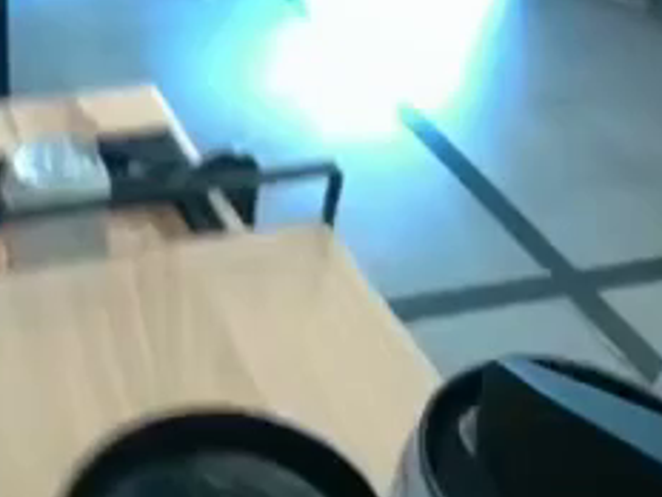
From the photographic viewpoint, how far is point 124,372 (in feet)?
1.242

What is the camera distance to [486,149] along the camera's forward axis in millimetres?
2584

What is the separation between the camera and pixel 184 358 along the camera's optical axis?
0.391 m

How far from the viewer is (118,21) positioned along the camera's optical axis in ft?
9.709

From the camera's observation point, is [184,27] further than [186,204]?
Yes

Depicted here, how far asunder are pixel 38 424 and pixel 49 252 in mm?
209

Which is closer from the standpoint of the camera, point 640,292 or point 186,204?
point 186,204

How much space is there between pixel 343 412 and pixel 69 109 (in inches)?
20.62

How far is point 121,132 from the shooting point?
0.788m

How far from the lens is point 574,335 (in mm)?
2030

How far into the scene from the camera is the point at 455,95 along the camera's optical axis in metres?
2.819

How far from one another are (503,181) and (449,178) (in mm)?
138

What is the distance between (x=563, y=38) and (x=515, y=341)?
1540 millimetres

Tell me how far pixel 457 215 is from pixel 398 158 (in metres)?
0.263

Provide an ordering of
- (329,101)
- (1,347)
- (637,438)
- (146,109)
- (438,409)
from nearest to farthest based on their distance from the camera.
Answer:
(637,438) < (438,409) < (1,347) < (146,109) < (329,101)

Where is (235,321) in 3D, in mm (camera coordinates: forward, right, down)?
(414, -43, 32)

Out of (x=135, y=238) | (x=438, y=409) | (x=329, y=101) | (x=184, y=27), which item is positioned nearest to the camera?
(x=438, y=409)

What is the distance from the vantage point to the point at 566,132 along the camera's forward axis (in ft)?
8.878

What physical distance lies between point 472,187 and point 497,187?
6.5cm

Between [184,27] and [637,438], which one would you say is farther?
[184,27]

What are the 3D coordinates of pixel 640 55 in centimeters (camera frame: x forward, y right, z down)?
(316.9, 94.5, -60.4)

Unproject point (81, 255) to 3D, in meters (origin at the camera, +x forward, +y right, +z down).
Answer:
(0.546, -0.150, 0.004)

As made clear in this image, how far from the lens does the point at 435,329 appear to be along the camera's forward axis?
1.984m
